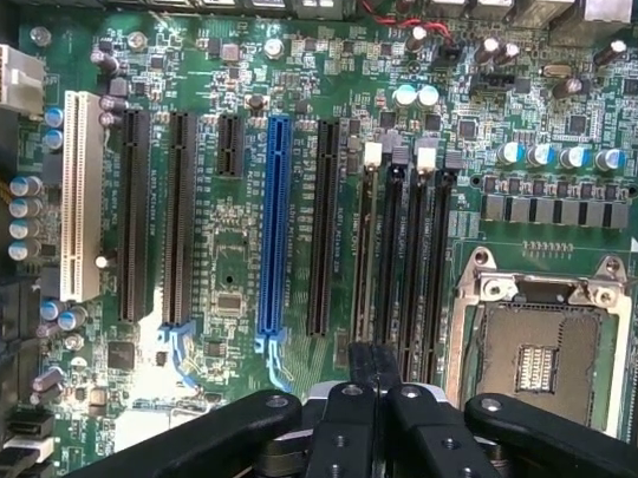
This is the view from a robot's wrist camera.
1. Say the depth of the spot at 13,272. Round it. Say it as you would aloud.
twenty centimetres
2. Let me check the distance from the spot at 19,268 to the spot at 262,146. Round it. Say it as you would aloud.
twelve centimetres
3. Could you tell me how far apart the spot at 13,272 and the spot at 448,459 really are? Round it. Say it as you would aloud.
twenty centimetres
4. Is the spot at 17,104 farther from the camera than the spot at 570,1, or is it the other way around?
the spot at 17,104
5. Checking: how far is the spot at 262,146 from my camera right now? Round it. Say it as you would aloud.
twenty centimetres
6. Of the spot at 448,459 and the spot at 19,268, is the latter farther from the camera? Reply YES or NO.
YES
